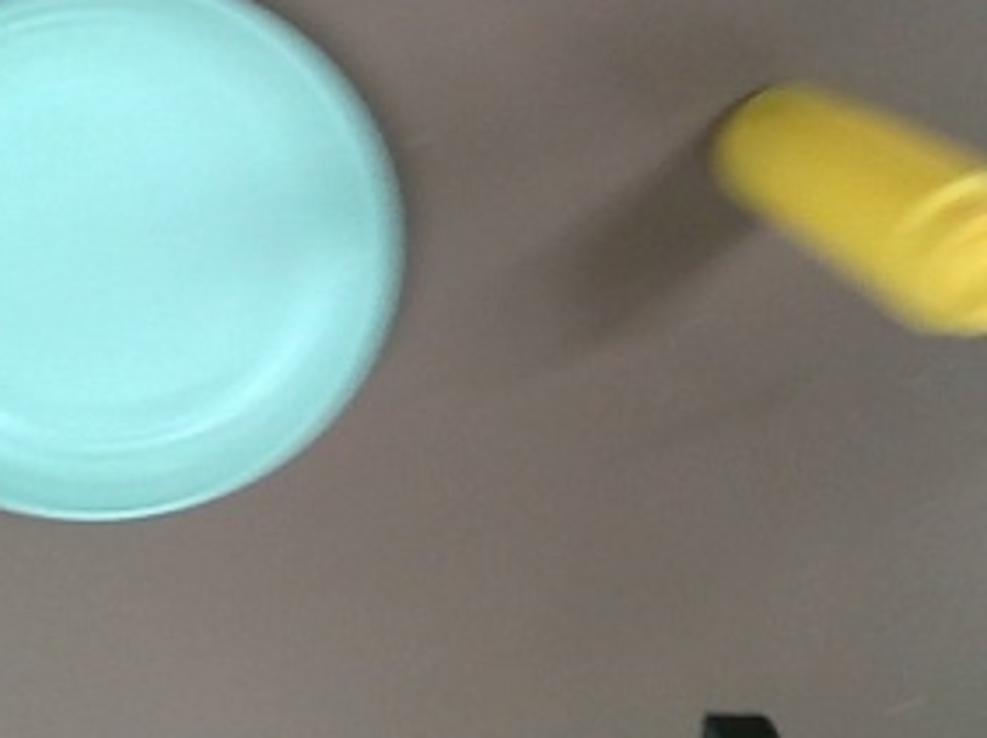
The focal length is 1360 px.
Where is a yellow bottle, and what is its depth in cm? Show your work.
Location: (911, 232)
Endpoints: (895, 315), (982, 160)
Apparent size = √((982 − 895)² + (315 − 160)²) = 178 px
True size ≈ 5.2 cm
Distance from the camera = focal length × true size ÷ apparent size = 1360 × 5.2 ÷ 178 = 39.7 cm
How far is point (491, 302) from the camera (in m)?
0.522
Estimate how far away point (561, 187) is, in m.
0.511
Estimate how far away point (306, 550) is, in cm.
54.3
